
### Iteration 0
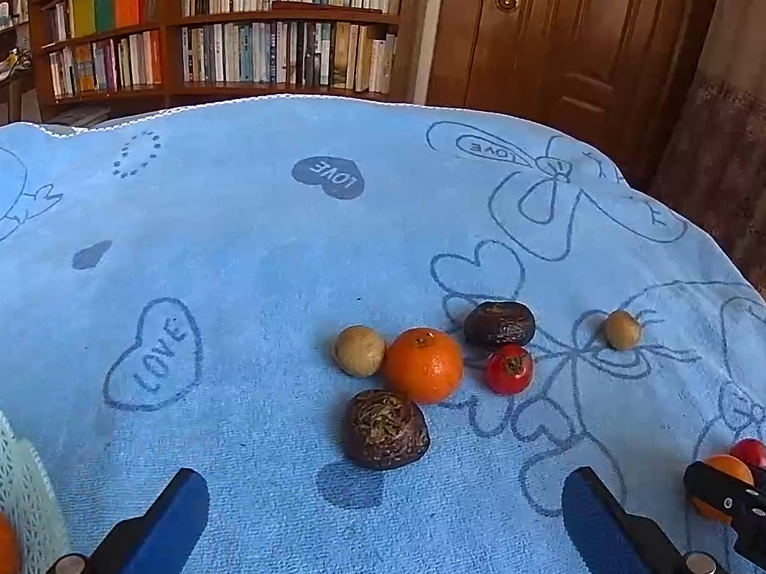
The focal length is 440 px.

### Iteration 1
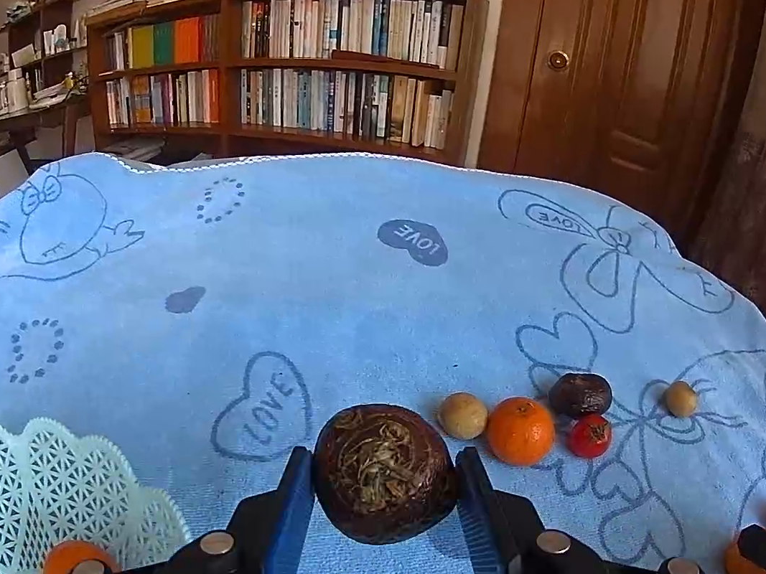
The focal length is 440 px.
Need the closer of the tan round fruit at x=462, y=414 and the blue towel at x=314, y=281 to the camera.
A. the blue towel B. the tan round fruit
B. the tan round fruit

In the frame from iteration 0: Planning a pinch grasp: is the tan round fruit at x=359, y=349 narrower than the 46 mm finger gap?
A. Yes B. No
A. Yes

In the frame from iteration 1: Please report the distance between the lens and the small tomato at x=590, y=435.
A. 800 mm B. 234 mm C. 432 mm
B. 234 mm

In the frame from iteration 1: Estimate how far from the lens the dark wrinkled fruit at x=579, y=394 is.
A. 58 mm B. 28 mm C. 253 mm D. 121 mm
C. 253 mm

